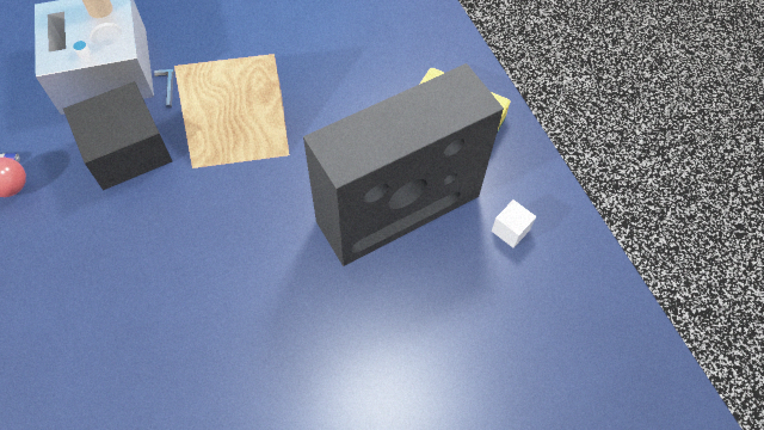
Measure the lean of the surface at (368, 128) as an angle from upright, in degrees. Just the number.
90
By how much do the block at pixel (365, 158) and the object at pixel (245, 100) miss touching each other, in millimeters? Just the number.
85
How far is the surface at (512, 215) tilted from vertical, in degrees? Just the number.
90
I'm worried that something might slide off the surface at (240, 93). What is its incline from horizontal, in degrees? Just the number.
39
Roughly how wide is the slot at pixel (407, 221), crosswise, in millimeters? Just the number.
24
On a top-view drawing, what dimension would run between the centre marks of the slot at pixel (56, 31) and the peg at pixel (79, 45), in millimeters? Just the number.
47
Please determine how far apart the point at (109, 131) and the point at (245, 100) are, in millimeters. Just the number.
136
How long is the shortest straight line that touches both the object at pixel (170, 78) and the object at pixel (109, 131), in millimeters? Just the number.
18
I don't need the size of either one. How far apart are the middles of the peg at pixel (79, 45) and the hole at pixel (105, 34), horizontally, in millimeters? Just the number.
32
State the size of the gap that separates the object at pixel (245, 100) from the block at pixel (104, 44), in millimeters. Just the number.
44
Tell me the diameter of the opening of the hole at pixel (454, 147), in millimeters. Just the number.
20
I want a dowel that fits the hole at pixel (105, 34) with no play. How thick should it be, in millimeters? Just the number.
33
